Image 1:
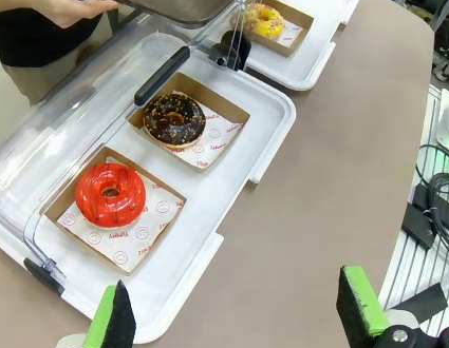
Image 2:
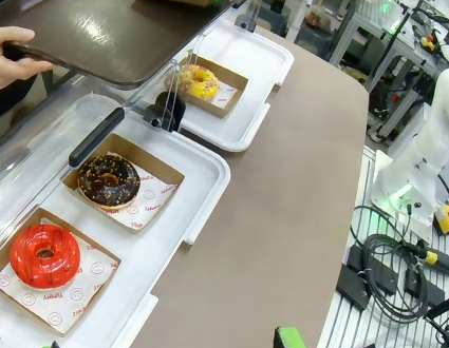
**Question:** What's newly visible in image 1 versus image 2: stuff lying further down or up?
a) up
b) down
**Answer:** b)

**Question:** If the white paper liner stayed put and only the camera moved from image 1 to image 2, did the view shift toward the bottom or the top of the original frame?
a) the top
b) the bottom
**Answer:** a)

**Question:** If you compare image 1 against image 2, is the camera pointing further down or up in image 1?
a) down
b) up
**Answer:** a)

